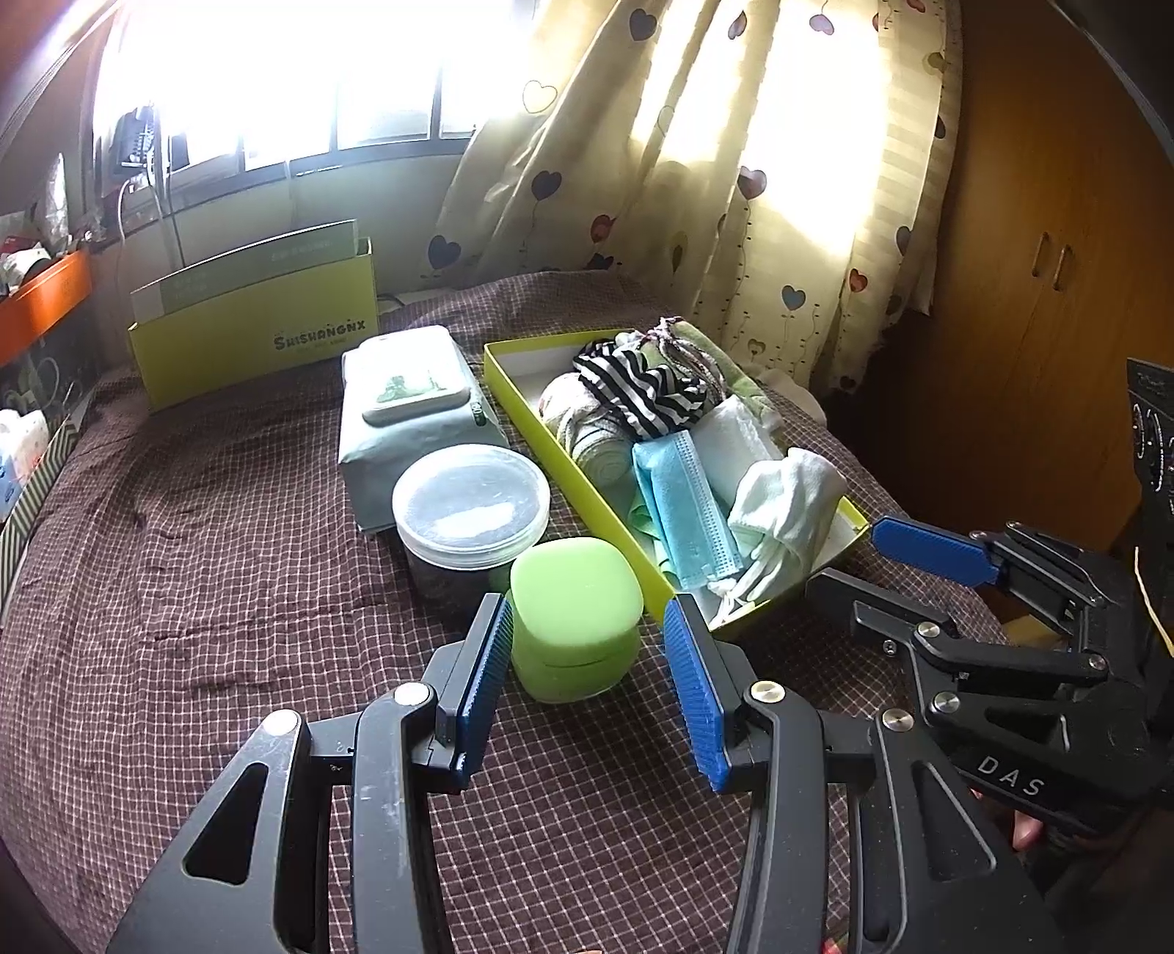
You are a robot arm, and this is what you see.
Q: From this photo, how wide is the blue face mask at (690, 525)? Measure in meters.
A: 0.035 meters or so.
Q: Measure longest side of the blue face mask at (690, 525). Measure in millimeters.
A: 83 millimeters.
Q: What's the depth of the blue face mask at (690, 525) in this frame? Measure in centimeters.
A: Looks like 23.3 centimeters.
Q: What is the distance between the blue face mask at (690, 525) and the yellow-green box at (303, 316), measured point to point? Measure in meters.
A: Just about 0.387 meters.
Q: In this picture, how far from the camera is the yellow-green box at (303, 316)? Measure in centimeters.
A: I'd estimate 34.4 centimeters.
